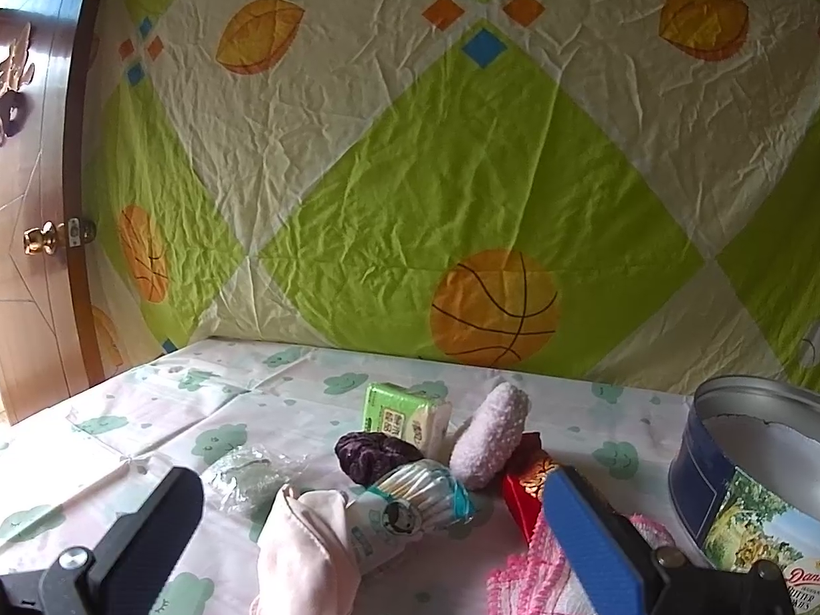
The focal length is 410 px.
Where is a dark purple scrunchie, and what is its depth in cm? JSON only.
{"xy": [374, 456], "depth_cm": 26.7}
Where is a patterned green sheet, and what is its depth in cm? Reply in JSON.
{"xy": [451, 164], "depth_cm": 39.5}
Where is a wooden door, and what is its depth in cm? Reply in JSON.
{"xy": [36, 245], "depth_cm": 57.4}
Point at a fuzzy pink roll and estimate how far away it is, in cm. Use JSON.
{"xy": [491, 435], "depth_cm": 25.0}
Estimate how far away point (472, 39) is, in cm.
33.6
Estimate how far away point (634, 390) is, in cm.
41.4
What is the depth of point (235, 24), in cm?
41.5
